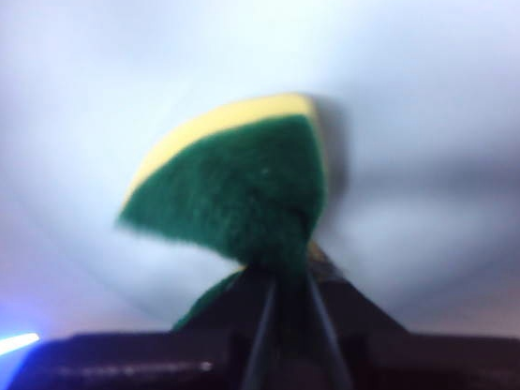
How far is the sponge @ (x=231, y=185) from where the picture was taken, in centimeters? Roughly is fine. I'd estimate 15 cm.
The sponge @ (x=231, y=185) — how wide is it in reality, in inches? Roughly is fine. That'd be about 3 in.
